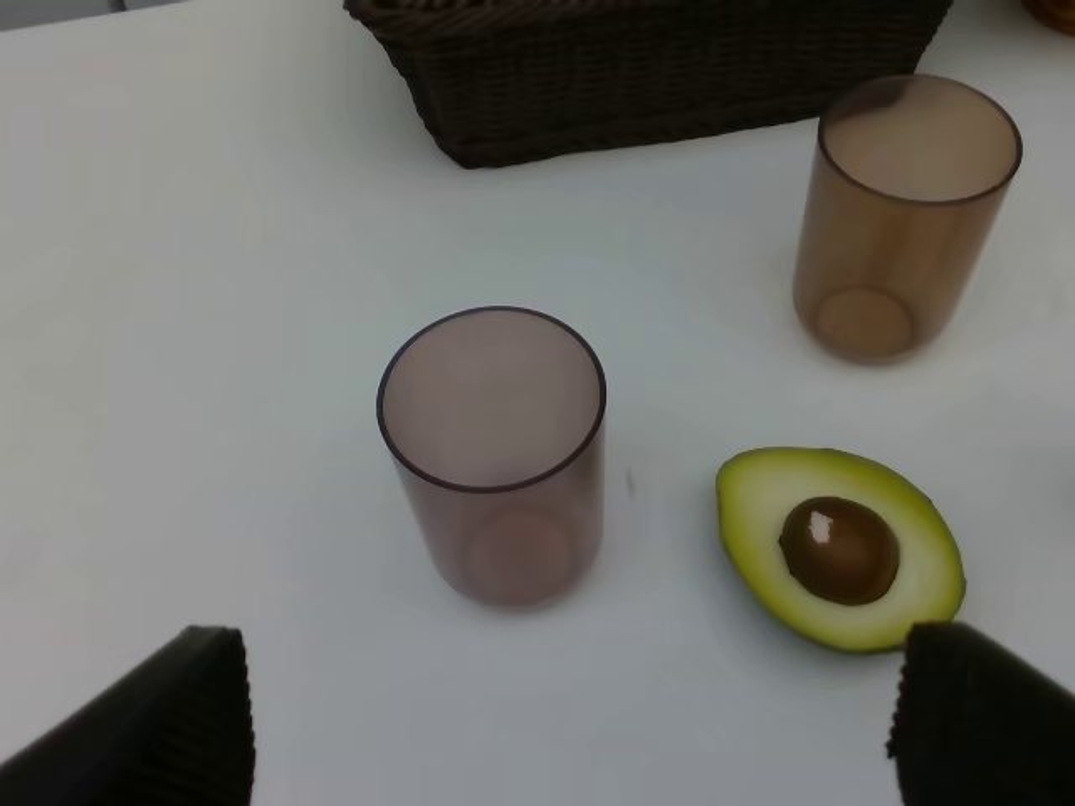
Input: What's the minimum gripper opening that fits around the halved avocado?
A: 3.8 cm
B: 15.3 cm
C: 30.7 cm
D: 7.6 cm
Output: D
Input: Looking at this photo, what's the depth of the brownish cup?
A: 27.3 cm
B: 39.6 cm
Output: B
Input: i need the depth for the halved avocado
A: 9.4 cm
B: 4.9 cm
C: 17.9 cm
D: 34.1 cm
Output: D
